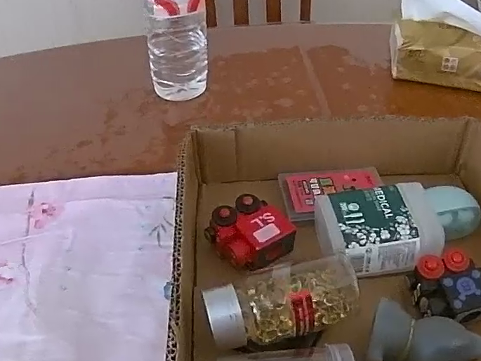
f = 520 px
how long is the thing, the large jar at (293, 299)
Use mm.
approximately 92 millimeters
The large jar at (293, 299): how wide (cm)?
approximately 4.2 centimeters
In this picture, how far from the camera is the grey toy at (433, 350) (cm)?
approximately 28.0 centimeters
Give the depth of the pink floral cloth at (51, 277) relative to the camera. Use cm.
approximately 40.8 centimeters
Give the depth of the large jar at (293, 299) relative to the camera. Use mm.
approximately 300 millimeters
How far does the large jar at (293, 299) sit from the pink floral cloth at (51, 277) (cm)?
approximately 20.5 centimeters
